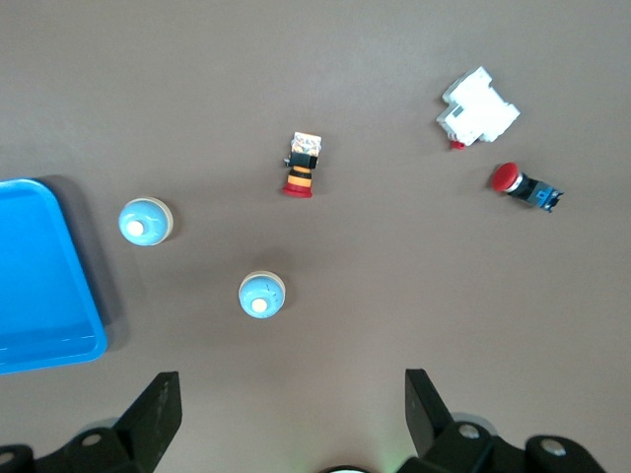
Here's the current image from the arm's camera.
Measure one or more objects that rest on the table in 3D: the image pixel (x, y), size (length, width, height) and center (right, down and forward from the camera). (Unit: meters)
light blue round bottle: [144, 221]; [0.058, 0.058, 0.042]; [-0.213, -0.021, 0.487] m
light blue round bottle: [261, 294]; [0.060, 0.052, 0.041]; [-0.071, 0.078, 0.518] m

